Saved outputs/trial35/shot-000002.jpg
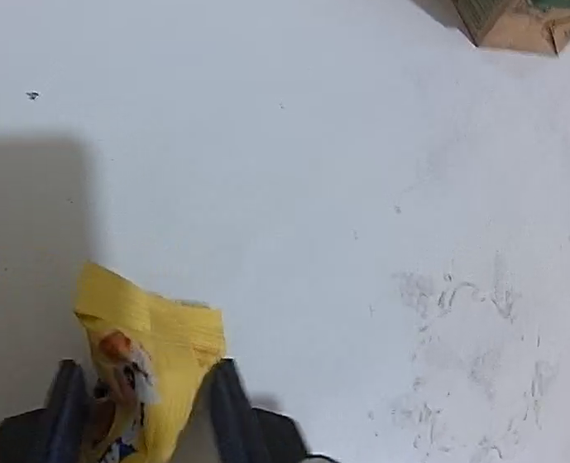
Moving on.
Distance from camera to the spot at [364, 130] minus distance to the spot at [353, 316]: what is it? 0.9 inches
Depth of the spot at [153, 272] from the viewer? 5.2 inches
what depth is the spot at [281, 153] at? 6.0 inches
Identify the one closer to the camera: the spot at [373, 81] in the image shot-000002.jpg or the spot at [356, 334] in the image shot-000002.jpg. The spot at [356, 334] in the image shot-000002.jpg
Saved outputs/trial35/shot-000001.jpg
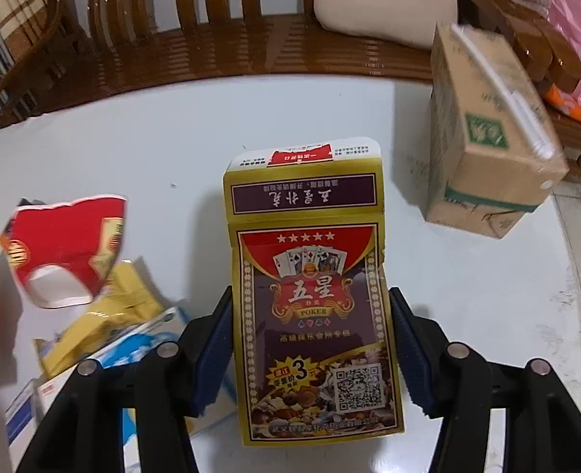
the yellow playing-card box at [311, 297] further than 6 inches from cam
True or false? False
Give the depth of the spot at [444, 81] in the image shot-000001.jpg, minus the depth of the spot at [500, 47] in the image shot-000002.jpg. -2.6 inches
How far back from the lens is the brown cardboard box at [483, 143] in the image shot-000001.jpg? 3.8 inches
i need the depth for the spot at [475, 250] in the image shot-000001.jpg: 6.0 inches
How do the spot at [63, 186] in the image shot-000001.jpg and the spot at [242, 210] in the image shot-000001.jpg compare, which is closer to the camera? The spot at [242, 210] in the image shot-000001.jpg
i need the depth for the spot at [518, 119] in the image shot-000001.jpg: 3.7 inches
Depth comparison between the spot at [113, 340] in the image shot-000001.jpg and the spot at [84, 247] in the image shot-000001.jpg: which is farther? The spot at [84, 247] in the image shot-000001.jpg
